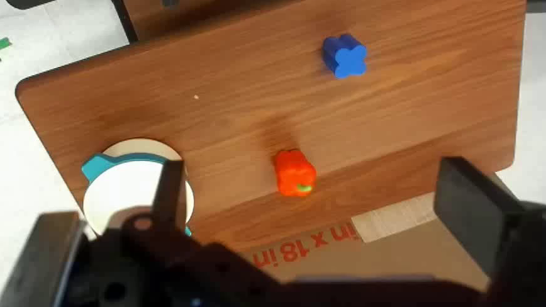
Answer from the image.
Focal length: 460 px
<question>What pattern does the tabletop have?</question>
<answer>The tabletop has a brown wood-grain pattern.</answer>
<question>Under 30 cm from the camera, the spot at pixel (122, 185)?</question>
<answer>No</answer>
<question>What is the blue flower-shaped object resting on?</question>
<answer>It is resting on the wooden surface.</answer>
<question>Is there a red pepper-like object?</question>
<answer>Yes, there is a red-orange pepper-like object with a bit of green on it.</answer>
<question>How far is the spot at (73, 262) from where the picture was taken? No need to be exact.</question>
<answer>10 cm</answer>
